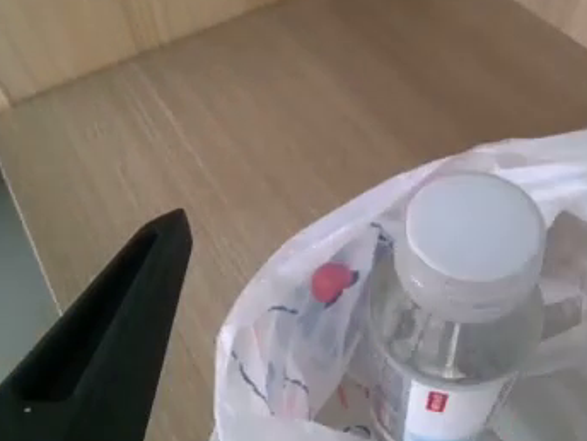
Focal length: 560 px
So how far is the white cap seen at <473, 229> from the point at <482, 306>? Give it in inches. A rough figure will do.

1 inch

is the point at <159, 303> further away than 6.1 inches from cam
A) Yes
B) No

B)

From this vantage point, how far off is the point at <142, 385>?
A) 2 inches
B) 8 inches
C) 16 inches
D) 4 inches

D)

